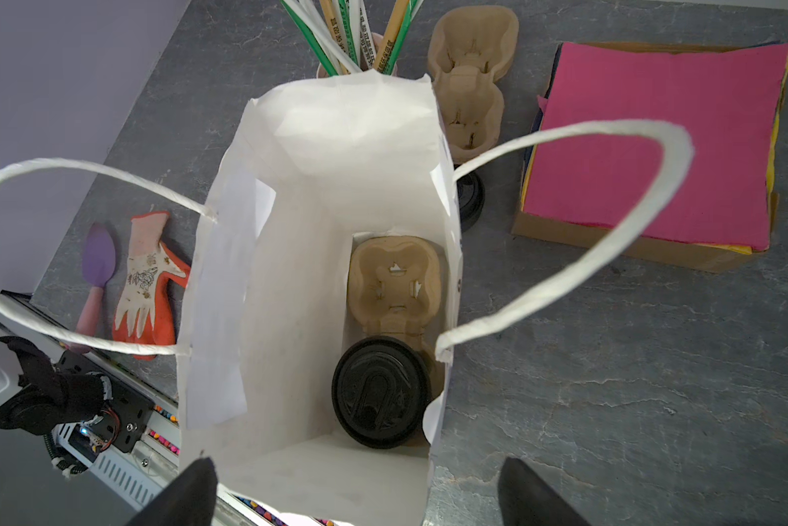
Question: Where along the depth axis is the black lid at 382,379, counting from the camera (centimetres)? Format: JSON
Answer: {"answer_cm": 29.0}

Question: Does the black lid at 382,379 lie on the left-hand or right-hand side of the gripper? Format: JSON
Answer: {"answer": "right"}

